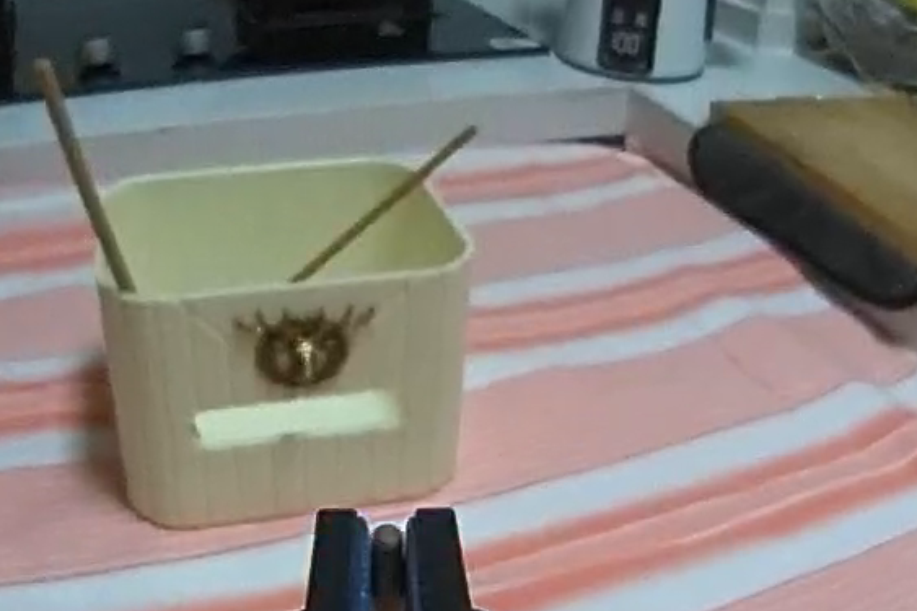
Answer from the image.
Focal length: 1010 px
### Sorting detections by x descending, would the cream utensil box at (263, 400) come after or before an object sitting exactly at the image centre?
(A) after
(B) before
A

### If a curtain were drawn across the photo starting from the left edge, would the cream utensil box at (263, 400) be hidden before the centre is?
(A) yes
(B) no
A

